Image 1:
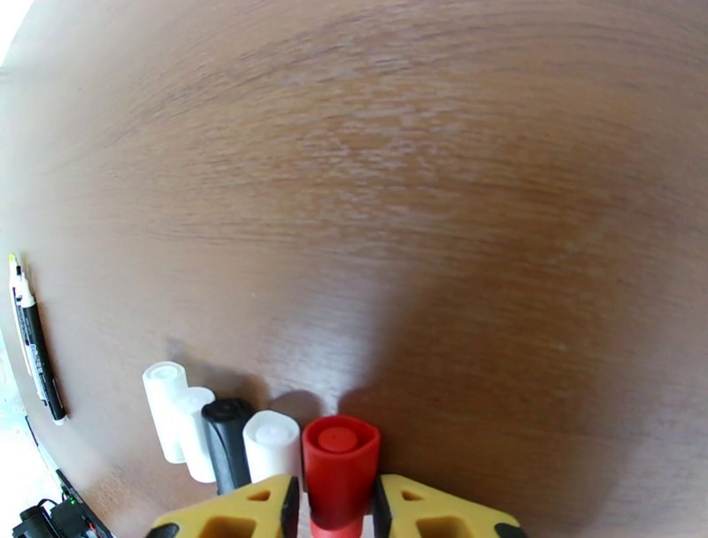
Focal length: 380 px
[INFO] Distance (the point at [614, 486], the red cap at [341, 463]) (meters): 0.069
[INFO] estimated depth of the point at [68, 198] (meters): 0.144
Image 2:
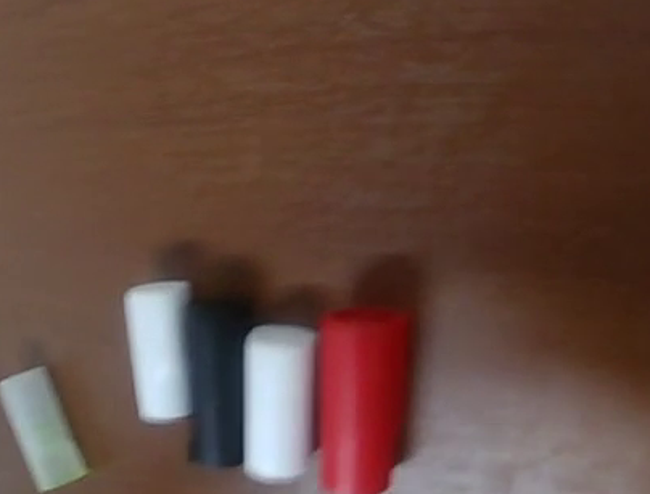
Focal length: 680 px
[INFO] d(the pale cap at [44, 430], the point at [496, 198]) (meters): 0.145
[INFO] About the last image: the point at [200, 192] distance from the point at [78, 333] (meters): 0.062
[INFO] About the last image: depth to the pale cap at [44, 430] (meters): 0.186
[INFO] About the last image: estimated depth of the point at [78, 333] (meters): 0.186
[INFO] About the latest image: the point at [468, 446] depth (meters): 0.140
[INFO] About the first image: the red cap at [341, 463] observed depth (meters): 0.076
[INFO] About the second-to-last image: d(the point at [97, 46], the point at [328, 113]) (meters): 0.143
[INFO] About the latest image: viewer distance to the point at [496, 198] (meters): 0.131
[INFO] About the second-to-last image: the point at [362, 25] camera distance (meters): 0.064
